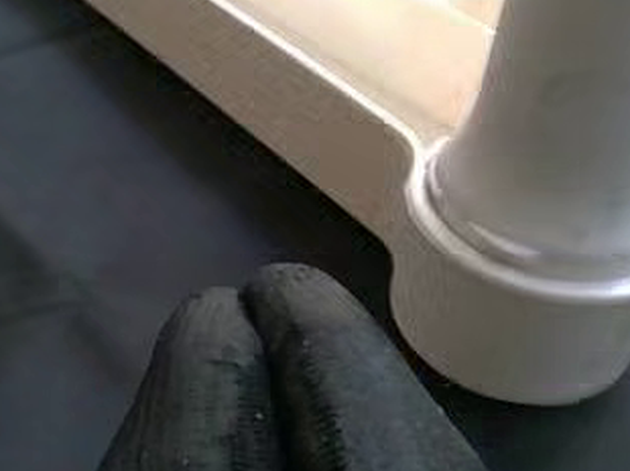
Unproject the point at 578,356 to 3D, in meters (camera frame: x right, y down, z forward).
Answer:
(0.048, 0.022, 0.162)

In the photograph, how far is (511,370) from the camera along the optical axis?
0.166 m

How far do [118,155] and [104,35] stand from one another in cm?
6.7

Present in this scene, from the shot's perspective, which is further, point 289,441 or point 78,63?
point 78,63

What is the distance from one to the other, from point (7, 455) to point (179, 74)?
130 millimetres

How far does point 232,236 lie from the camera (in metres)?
0.208

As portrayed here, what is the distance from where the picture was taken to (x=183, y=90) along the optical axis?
0.255 meters

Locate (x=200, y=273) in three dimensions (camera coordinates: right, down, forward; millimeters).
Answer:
(-28, 9, 197)

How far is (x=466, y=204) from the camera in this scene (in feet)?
0.508

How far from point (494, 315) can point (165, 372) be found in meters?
0.095

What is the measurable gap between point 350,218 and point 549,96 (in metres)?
0.083

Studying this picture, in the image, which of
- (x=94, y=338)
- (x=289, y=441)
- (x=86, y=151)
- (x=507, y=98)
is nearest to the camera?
(x=289, y=441)

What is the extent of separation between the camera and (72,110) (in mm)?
244

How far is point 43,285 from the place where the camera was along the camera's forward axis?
19.1 cm

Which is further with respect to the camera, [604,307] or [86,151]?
[86,151]

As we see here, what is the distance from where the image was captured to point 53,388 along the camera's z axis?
0.556 feet

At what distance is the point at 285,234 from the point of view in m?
0.207

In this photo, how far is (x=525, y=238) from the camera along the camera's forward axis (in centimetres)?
15.1

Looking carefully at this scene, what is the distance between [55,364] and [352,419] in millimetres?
123

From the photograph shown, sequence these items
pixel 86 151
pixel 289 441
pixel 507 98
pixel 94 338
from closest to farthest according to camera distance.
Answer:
pixel 289 441 → pixel 507 98 → pixel 94 338 → pixel 86 151

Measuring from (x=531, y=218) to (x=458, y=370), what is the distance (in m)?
0.037

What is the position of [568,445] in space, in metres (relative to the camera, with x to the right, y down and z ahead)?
(0.049, 0.042, 0.173)
